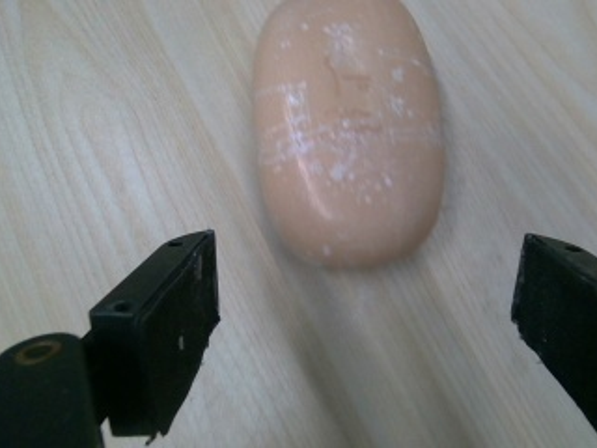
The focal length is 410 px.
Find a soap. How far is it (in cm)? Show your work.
Pixel: (347, 109)
Opposite edges: (256, 133), (441, 133)
Size in the image = 441 - 256 = 185 px
Actual size: about 5.5 cm
Distance from the camera = focal length * actual size / size in the image = 410 * 5.5 / 185 = 12.2 cm
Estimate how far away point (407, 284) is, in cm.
13.6
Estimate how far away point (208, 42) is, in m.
0.15
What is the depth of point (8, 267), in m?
0.14
